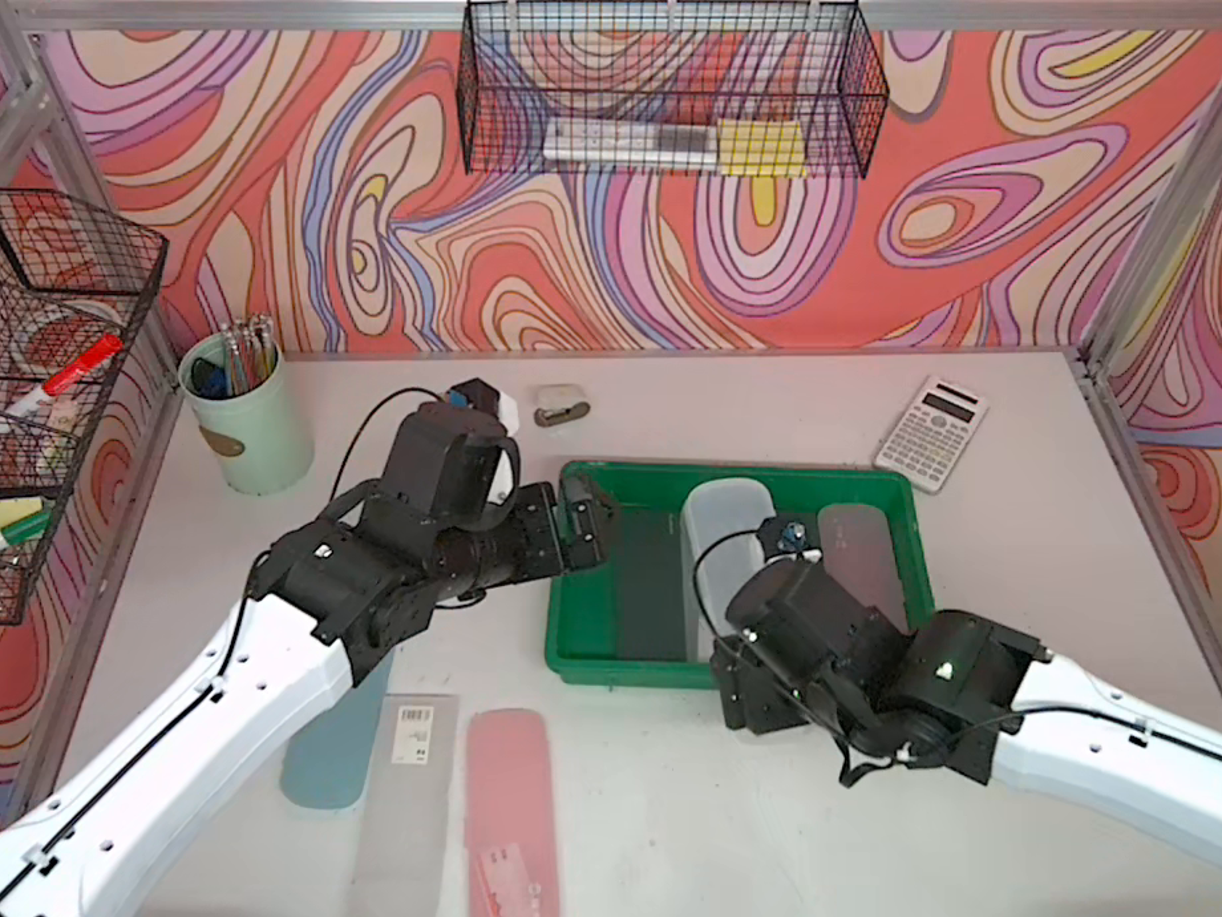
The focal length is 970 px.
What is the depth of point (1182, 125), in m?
1.035
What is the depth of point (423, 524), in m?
0.561
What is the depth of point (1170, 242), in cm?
111.8
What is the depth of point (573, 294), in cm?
120.6
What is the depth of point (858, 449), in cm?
114.3
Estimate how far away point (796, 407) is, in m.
1.168
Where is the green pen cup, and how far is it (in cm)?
(242, 402), 98.5 cm
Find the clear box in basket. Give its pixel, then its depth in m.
(609, 144), 0.833 m
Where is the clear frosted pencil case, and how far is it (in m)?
(399, 865), 0.843 m
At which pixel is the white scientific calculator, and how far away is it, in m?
(926, 448), 1.119 m
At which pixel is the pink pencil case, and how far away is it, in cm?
(512, 755), 90.6 cm
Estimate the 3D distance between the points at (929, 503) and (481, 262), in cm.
58.9
